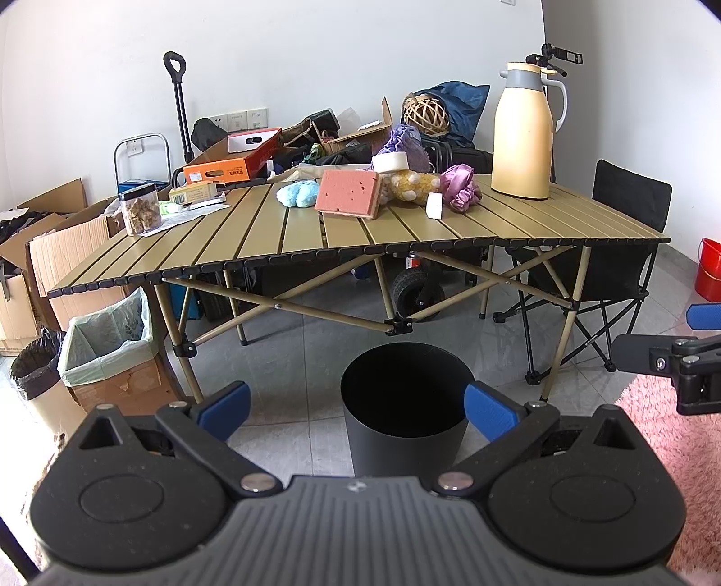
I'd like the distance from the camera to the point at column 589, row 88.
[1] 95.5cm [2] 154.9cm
[2]
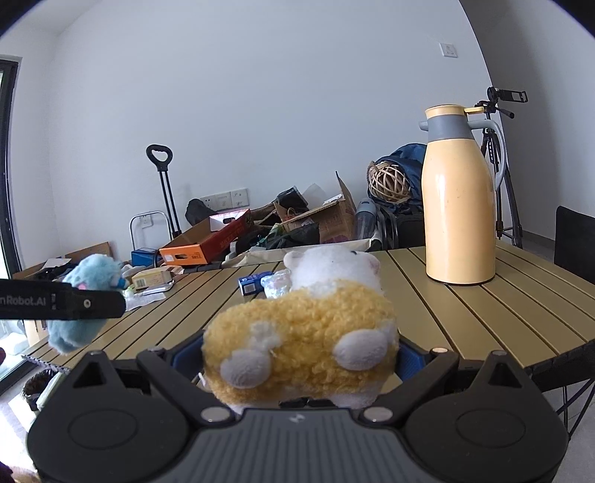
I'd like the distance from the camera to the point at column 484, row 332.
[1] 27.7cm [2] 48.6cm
[1]
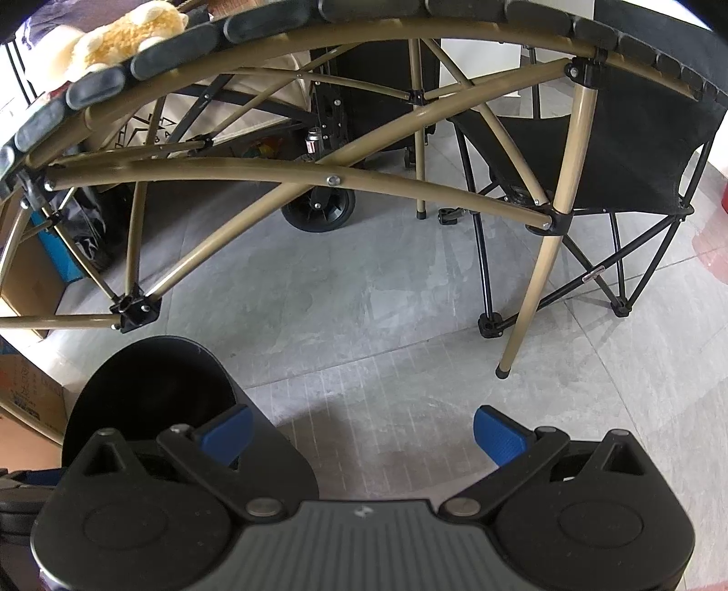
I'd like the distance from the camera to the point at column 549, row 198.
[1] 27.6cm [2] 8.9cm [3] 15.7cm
[1]
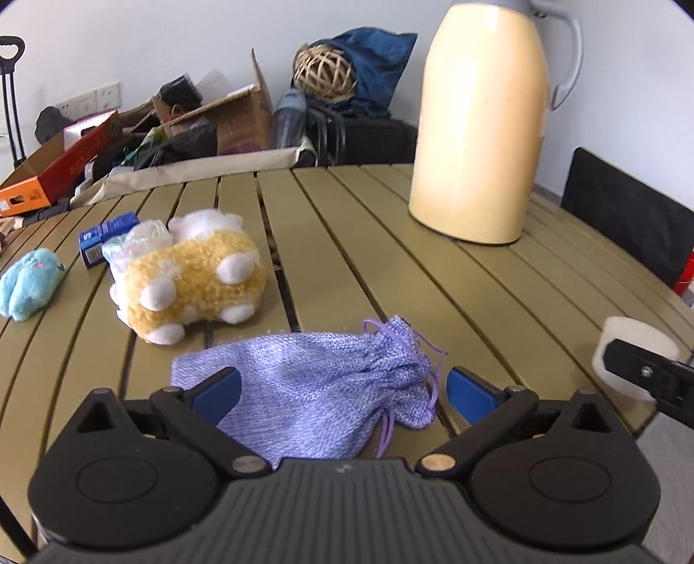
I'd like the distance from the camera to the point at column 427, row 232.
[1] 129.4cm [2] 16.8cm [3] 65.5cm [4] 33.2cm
[4]
